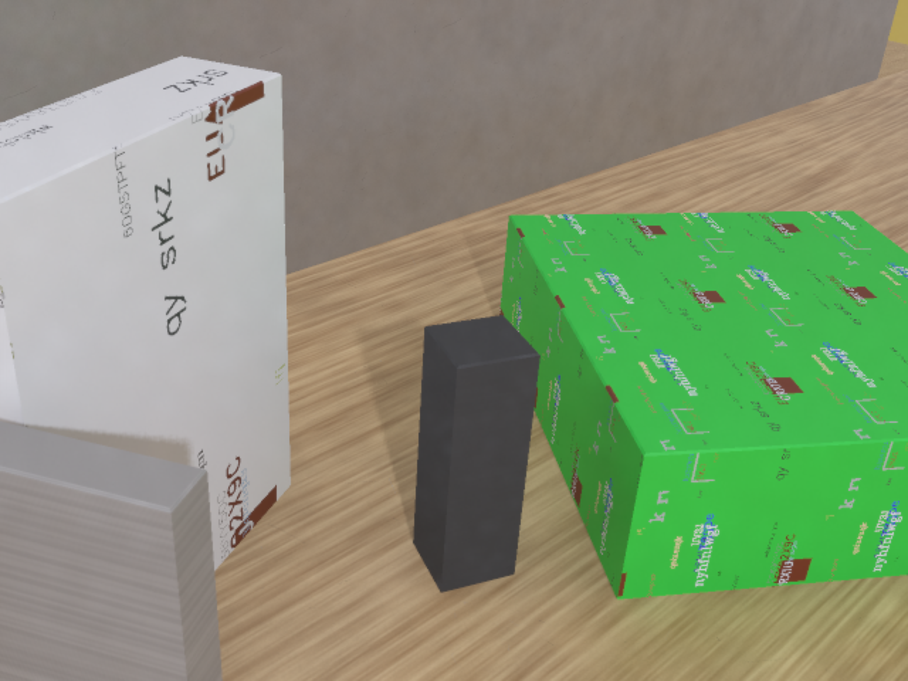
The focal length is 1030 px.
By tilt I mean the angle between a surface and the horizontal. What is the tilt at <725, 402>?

0°

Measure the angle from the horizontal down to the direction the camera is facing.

30°

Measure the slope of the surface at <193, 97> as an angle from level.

0°

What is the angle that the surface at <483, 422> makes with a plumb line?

0°

